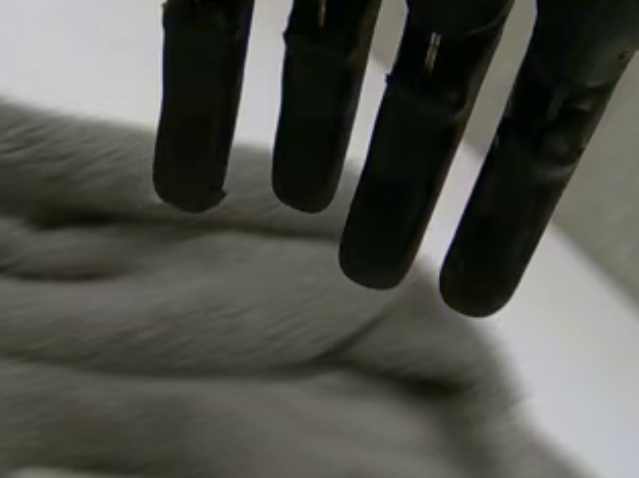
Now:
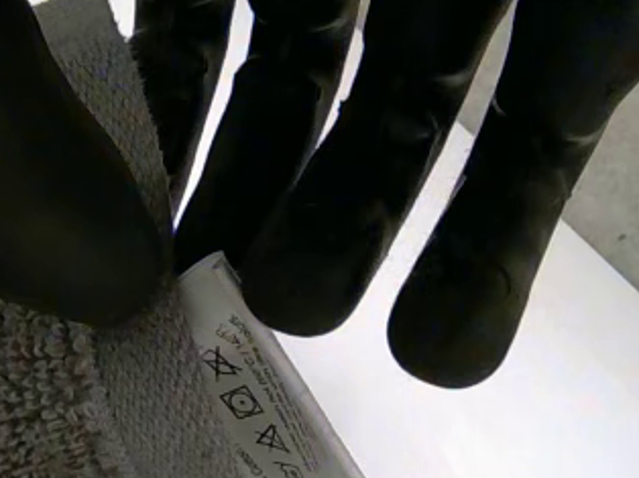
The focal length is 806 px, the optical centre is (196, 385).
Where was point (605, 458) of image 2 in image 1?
out of view
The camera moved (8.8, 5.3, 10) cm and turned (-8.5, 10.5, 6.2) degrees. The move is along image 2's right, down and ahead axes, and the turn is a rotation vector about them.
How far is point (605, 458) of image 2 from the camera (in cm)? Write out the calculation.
In image 1: out of view, so can't triangulate
Estimated depth ≈ 34.7 cm
